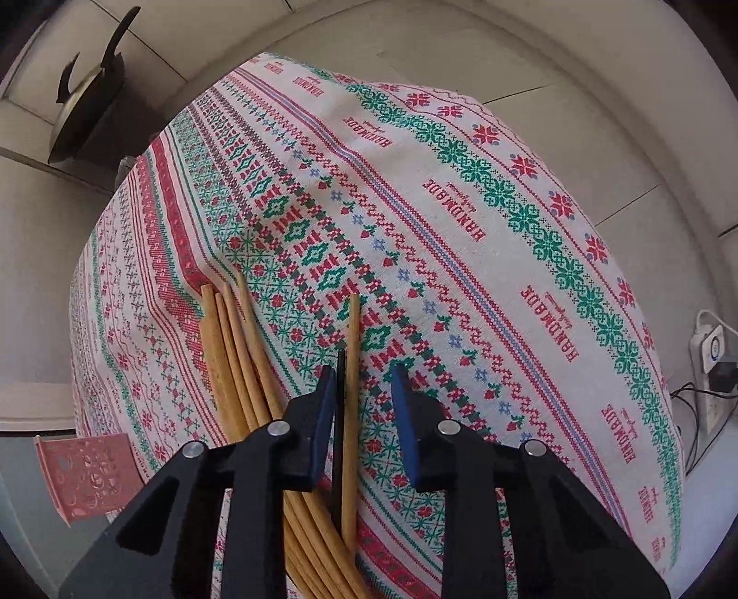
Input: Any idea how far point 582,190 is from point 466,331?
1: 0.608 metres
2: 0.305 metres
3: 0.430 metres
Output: 3
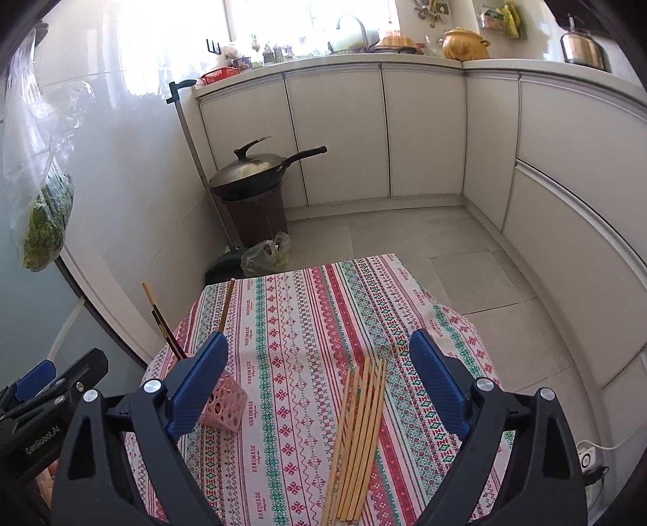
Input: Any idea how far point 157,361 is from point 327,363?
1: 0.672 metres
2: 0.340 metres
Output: 2
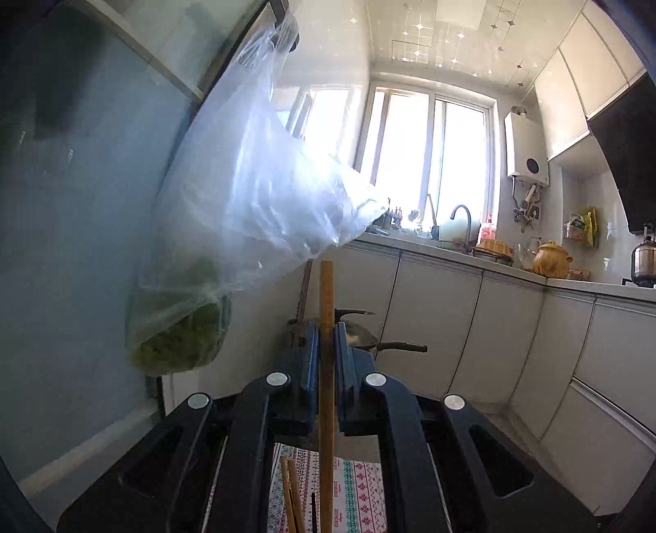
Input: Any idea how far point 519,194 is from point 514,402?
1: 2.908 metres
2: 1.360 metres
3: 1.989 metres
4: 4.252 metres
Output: 2
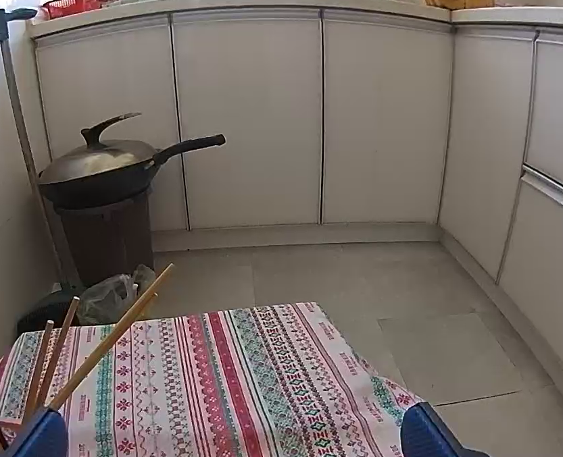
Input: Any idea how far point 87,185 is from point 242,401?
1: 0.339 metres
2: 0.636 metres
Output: 2
